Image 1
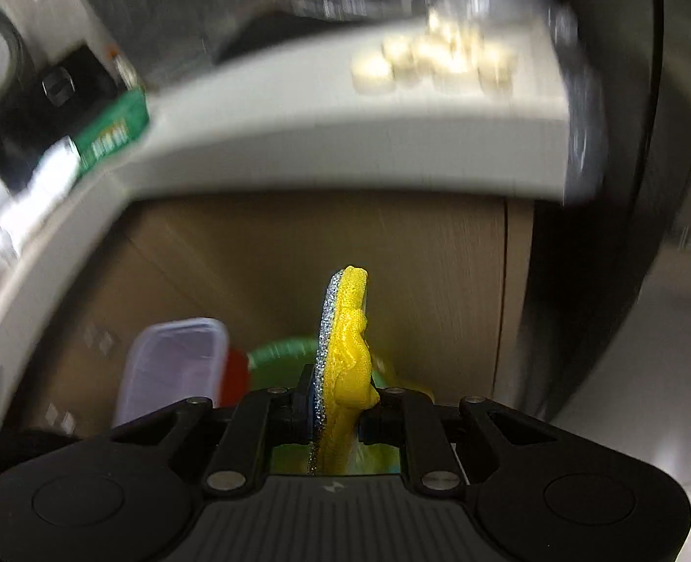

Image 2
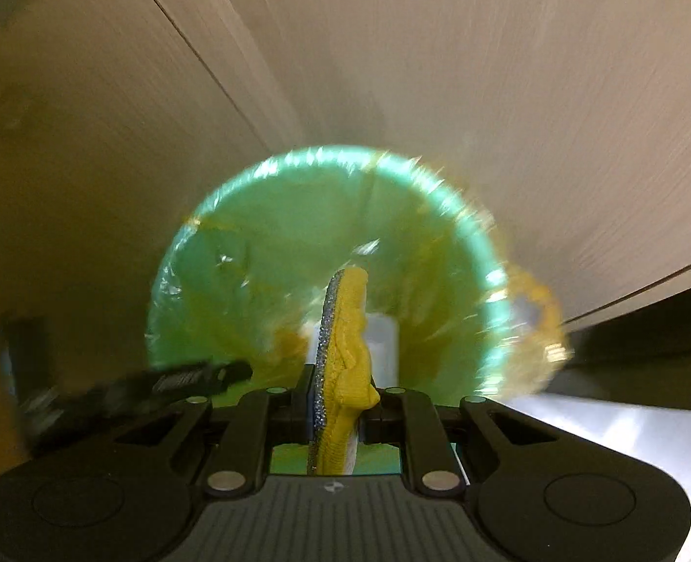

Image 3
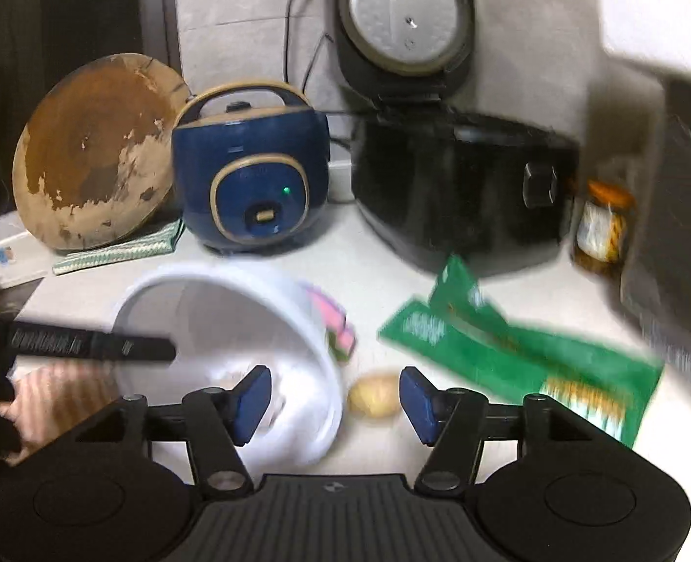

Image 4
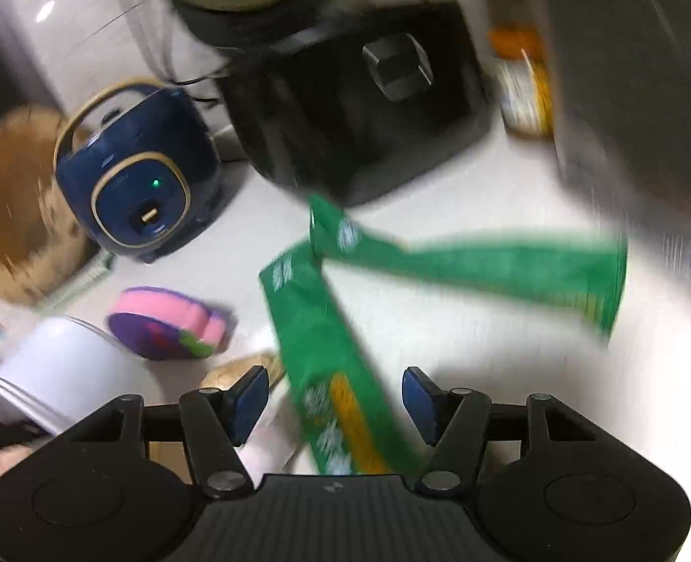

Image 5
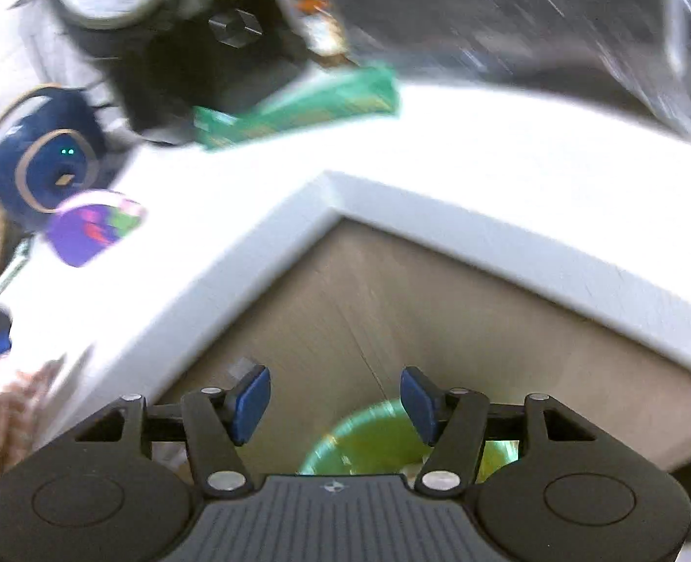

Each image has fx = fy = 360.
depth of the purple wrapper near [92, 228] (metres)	0.30
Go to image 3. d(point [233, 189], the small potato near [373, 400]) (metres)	0.28
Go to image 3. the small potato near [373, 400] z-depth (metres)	0.24
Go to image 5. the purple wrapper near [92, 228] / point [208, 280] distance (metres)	0.17
